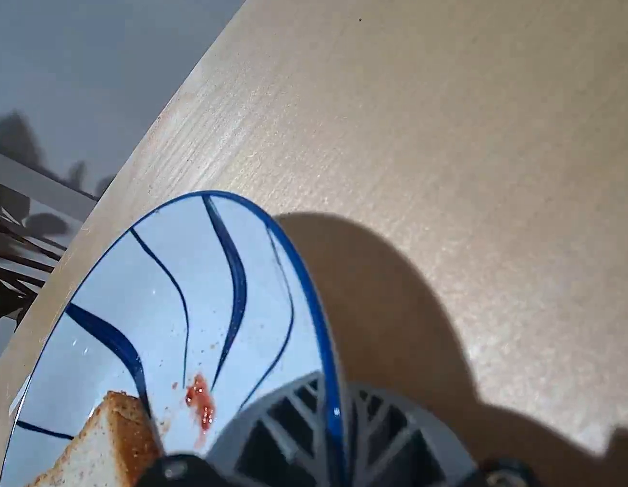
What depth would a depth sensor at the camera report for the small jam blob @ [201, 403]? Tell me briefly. I'd estimate 146 mm.
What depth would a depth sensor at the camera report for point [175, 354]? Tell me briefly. I'd estimate 162 mm.
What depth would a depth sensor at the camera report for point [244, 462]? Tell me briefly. I'd estimate 77 mm.
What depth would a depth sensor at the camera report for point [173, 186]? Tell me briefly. I'd estimate 279 mm.
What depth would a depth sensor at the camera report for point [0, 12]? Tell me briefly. I'd estimate 1281 mm.
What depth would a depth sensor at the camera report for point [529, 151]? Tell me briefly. I'd estimate 118 mm.
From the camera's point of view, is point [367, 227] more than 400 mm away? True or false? false
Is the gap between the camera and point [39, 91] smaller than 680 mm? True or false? false
